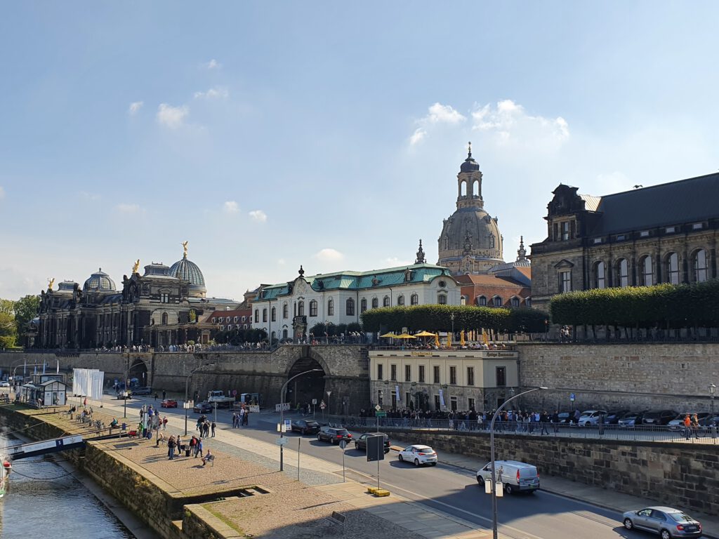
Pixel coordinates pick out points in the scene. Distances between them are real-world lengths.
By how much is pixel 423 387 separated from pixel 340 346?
486 inches

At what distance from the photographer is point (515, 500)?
102 feet

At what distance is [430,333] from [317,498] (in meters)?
29.1

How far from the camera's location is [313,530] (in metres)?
25.6

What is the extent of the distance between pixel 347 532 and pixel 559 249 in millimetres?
46242

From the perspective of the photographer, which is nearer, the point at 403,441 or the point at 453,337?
the point at 403,441

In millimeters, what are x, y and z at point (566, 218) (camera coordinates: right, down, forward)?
(19916, -4886, 65312)

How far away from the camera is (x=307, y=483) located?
3369 centimetres

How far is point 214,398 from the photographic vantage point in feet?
240

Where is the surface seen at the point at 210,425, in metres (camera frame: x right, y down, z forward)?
(-11.76, 12.31, 53.62)

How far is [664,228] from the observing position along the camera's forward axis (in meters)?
57.5

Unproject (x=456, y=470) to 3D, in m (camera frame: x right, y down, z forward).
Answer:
(5.37, 11.11, 37.59)

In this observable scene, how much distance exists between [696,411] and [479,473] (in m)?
15.9

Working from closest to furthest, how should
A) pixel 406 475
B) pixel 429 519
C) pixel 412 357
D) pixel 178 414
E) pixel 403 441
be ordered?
pixel 429 519, pixel 406 475, pixel 403 441, pixel 412 357, pixel 178 414

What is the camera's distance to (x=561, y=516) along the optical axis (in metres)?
28.6

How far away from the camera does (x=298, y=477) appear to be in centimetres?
3475

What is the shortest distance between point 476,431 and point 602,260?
2819cm

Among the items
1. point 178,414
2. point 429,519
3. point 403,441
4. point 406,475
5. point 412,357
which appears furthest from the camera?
point 178,414

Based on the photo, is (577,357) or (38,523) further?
(577,357)

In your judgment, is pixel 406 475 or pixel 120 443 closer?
pixel 406 475

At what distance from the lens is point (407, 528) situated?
2581cm

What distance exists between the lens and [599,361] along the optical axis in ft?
153

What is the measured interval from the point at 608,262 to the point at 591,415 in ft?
75.1
